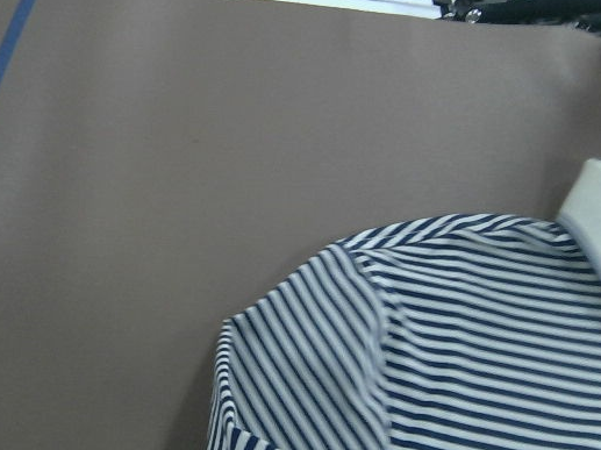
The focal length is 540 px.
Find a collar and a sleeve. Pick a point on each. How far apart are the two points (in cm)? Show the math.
Collar: pixel (587, 214), depth ≈ 26.8 cm
Sleeve: pixel (300, 423), depth ≈ 22.7 cm
Offset across the image ≈ 17.3 cm
Depth offset = 26.8 - 22.7 = 4.1 cm
Distance = √(offset across the image² + depth offset²) = √(17.3² + 4.1²) = 17.8 cm
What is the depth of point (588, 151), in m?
0.306
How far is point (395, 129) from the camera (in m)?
0.306
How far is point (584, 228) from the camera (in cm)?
26.7
